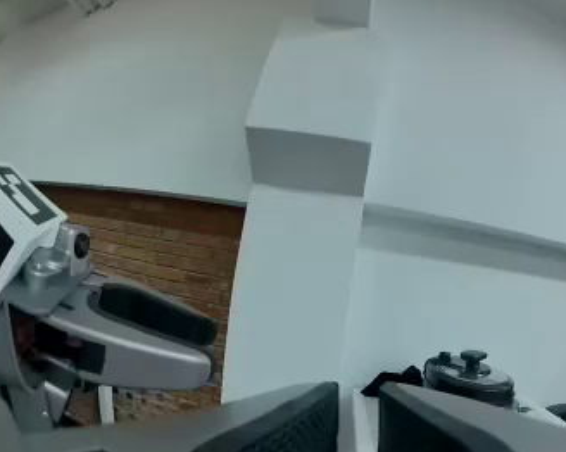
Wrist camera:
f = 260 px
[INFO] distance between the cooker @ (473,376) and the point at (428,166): 74 cm
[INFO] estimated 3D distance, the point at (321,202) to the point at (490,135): 78 cm
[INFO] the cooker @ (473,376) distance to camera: 46 cm
